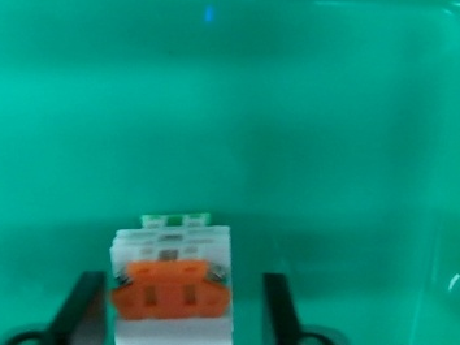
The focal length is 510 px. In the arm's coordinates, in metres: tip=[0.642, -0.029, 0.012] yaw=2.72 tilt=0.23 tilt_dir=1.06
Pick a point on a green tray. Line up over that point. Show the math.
Green tray: at (33, 70)
Spot straight below the gripper: (182, 300)
Gap right in the image ≈ -0.047 m
Gap up in the image ≈ 0.072 m
Image right, in the arm's axes = (cos(yaw), sin(yaw)) = (cos(2.72), sin(2.72)) = (-0.912, 0.409)
Image up, in the arm's axes = (-sin(yaw), cos(yaw)) = (-0.409, -0.912)
Move = gap right × image right + gap up × image up = -0.047 × (-0.912, 0.409) + 0.072 × (-0.409, -0.912) = (0.013, -0.085) m
Goal = tip + move = (0.642, -0.029) + (0.013, -0.085) = (0.655, -0.114) m
Distance to move = √(0.013² + (-0.085)²) = 0.086 m
Already lined up (within 0.02 m)? 0.086 ≥ 0.02, so no
